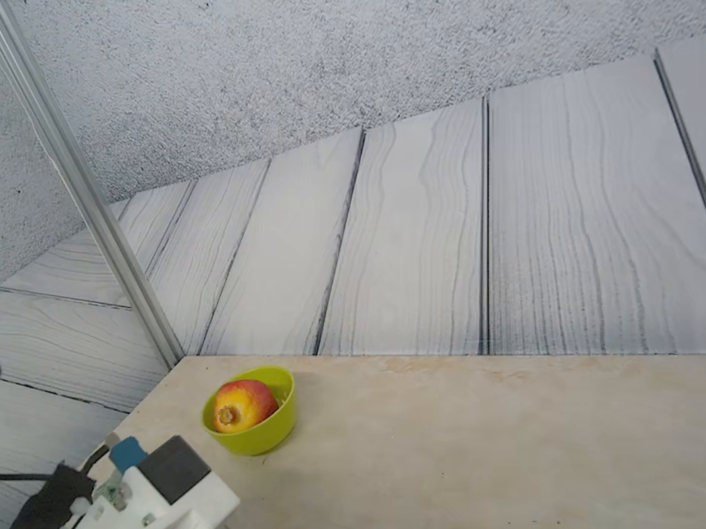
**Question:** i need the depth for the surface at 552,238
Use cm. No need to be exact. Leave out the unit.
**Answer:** 50

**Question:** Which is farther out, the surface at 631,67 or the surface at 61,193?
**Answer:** surface at 61,193

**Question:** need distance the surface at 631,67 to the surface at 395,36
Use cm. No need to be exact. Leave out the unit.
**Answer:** 26

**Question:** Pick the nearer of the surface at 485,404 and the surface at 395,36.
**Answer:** surface at 485,404

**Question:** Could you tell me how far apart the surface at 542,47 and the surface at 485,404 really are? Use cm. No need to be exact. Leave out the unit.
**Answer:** 44

